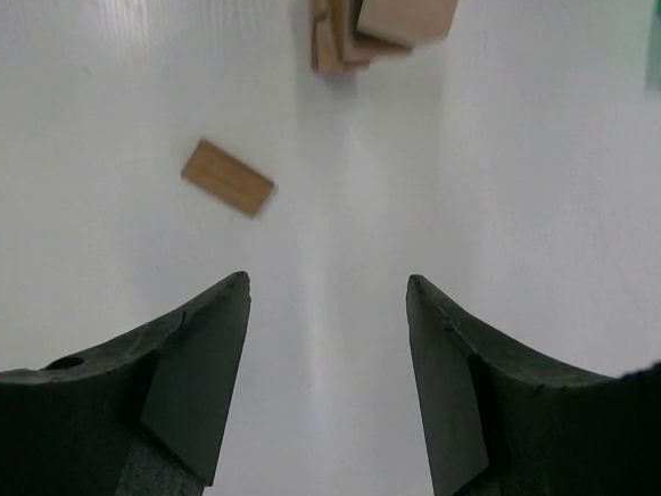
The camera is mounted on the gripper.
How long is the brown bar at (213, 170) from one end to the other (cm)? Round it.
Around 6 cm.
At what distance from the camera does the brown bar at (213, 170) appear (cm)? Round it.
Around 31 cm.
